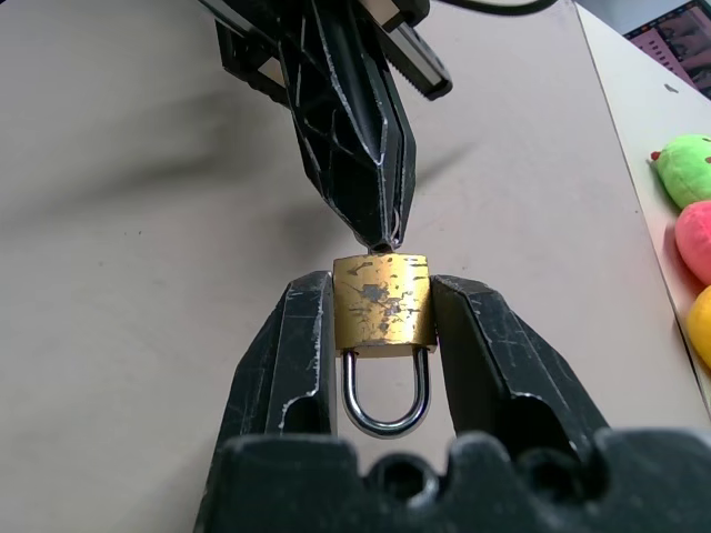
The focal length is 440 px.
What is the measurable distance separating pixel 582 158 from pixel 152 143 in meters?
0.32

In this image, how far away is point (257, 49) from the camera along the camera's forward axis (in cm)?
13.6

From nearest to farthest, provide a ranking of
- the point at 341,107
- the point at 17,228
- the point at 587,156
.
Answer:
the point at 341,107
the point at 17,228
the point at 587,156

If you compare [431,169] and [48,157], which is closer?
[48,157]

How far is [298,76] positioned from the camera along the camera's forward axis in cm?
12.3

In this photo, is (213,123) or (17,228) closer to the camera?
(17,228)

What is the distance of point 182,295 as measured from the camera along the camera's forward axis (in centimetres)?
15.8

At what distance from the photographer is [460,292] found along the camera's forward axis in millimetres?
83

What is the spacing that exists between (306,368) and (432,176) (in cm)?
20.2

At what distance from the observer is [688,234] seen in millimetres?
322

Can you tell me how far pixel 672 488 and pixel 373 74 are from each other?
0.376 feet

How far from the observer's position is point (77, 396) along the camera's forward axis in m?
0.13

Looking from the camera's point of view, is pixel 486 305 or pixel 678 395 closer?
pixel 486 305

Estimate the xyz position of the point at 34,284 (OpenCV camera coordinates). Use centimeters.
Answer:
(-10.0, 0.7, 13.7)

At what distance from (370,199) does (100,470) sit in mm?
107

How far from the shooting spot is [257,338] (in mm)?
74

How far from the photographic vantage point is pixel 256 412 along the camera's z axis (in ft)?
0.20

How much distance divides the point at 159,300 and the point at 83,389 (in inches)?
1.42

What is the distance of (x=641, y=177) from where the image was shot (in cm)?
37.9

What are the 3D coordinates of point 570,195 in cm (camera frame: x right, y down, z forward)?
(15.5, -4.8, 31.2)

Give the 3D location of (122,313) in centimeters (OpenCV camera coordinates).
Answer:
(-7.6, 1.7, 14.6)

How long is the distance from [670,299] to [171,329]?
0.33 m

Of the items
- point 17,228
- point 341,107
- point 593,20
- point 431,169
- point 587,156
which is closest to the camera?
point 341,107
